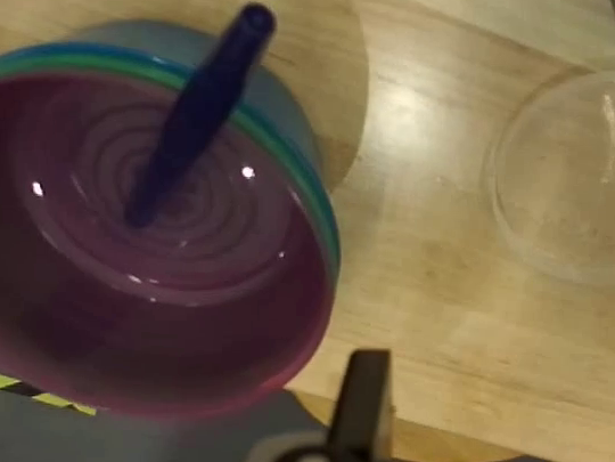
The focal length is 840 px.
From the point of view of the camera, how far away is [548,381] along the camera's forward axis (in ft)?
1.098

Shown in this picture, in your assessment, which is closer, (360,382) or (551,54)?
(360,382)

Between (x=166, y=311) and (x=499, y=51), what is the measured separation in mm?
145

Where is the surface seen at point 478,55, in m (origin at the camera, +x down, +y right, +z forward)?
(-0.055, 0.053, 0.258)

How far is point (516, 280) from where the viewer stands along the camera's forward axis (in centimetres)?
30.6

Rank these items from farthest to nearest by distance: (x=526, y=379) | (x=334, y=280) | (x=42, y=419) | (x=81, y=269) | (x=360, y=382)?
(x=42, y=419), (x=526, y=379), (x=81, y=269), (x=334, y=280), (x=360, y=382)

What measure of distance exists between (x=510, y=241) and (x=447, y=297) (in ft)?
0.120

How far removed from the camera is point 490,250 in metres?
0.301

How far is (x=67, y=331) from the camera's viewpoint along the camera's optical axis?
0.293 m

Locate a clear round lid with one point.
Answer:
(595, 184)

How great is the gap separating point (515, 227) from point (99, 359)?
14.8 centimetres

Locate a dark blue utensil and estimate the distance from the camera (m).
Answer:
(202, 112), 0.184 m

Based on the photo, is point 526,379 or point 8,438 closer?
point 526,379

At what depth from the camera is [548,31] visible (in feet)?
0.818

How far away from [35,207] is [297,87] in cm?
9.4

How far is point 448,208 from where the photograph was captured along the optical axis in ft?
0.964

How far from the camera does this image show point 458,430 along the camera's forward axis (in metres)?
0.361

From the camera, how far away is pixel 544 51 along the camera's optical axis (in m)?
0.253

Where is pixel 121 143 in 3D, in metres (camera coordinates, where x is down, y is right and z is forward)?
(-0.027, -0.056, 0.277)
